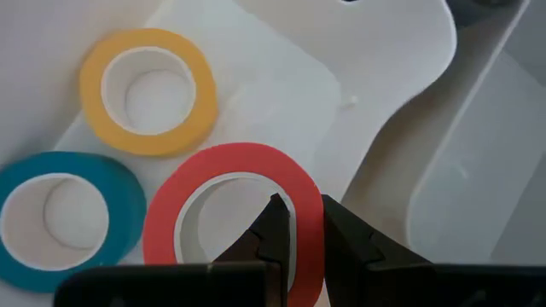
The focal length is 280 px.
How wide does the yellow tape measure?
[a] 13 centimetres [b] 56 centimetres [c] 6 centimetres [d] 27 centimetres

c

Looking at this photo, what's the depth of the blue roll near (95, 167)?
[a] 7 centimetres [b] 2 centimetres [c] 4 centimetres [d] 12 centimetres

d

I want to know how far the yellow tape is from the camera.
[a] 6 centimetres [b] 3 centimetres [c] 1 centimetre [d] 13 centimetres

d

